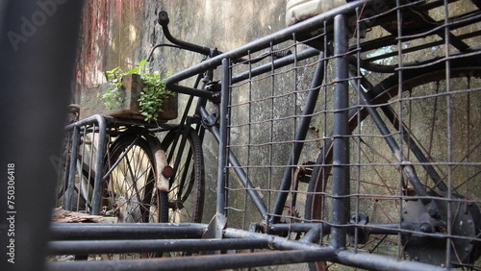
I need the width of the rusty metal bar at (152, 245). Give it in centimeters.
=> 2.9 centimeters.
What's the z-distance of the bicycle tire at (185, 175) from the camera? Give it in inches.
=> 130.2 inches.
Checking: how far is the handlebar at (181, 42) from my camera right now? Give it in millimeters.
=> 3073 millimeters.
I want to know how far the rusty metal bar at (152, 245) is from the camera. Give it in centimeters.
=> 193.0 centimeters.
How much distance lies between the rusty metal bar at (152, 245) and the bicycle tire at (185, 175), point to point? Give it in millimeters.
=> 1384 millimeters.
